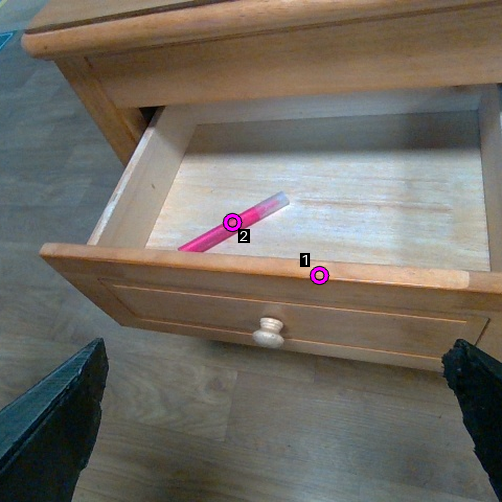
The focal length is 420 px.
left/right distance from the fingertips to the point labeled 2 0.013 m left, roughly.
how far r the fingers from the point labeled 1 The fingertips are 0.163 m from the point labeled 1.
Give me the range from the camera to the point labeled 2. Estimated at 0.422 m.
